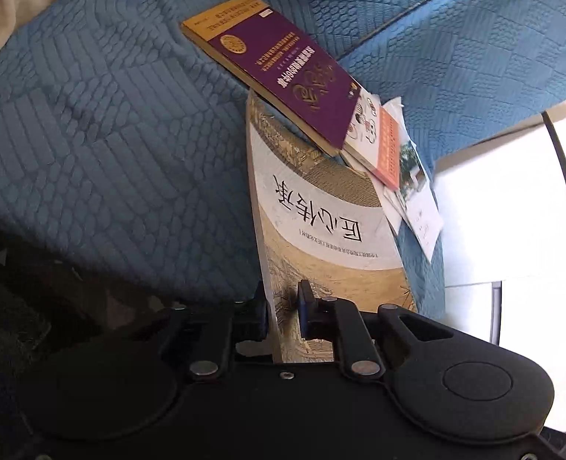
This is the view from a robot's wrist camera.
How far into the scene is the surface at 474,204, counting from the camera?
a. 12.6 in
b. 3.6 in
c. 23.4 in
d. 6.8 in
c
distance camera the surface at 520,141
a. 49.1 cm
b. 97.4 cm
a
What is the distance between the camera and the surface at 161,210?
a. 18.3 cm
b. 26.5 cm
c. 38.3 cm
a
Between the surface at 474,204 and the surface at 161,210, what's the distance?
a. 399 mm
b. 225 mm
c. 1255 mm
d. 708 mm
d
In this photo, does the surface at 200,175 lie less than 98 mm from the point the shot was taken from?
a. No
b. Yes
a
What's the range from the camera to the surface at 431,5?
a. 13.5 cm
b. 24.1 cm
b
